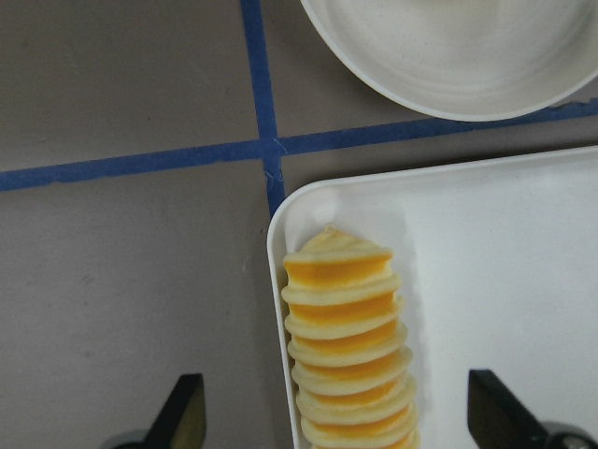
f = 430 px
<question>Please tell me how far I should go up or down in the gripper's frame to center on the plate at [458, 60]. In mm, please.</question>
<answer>137 millimeters up</answer>
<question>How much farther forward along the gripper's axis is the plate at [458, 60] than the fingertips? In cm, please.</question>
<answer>About 8.9 centimeters</answer>
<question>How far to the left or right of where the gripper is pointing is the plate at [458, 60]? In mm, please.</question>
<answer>73 millimeters right</answer>
